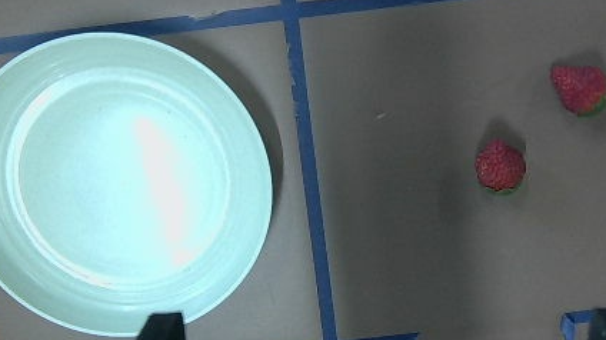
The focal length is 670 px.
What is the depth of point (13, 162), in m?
0.43
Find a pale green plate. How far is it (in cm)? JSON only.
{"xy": [115, 175], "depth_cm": 43.6}
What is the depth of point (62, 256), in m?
0.45
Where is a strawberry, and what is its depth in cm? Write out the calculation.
Location: (585, 89)
Opposite edges: (581, 66), (581, 115)
Span in the image = 115 − 66 = 49 px
True span ≈ 3.0 cm
Distance from the camera = focal length × true span / span in the image = 670 × 3.0 / 49 = 41.0 cm
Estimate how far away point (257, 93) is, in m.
0.43
